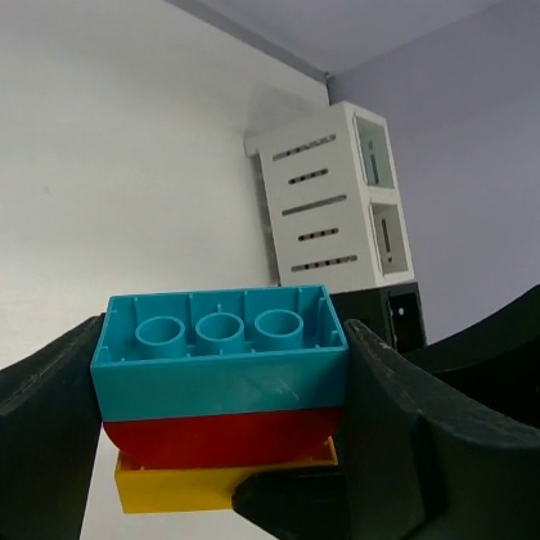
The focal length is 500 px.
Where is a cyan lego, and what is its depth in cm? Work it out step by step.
Location: (260, 349)
Endpoints: (93, 360), (346, 344)
Size in the image = √((346 − 93)² + (360 − 344)²) = 254 px
Actual size ≈ 6.2 cm
Distance = focal length × actual size / size in the image = 500 × 6.2 / 254 = 12.2 cm
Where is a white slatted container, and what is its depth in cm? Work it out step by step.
Location: (328, 169)
Endpoints: (312, 116), (346, 290)
Size in the image = √((346 − 312)² + (290 − 116)²) = 177 px
Actual size ≈ 18.1 cm
Distance = focal length × actual size / size in the image = 500 × 18.1 / 177 = 51.1 cm
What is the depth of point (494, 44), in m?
0.662
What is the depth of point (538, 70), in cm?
63.1
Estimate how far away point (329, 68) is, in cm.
78.3
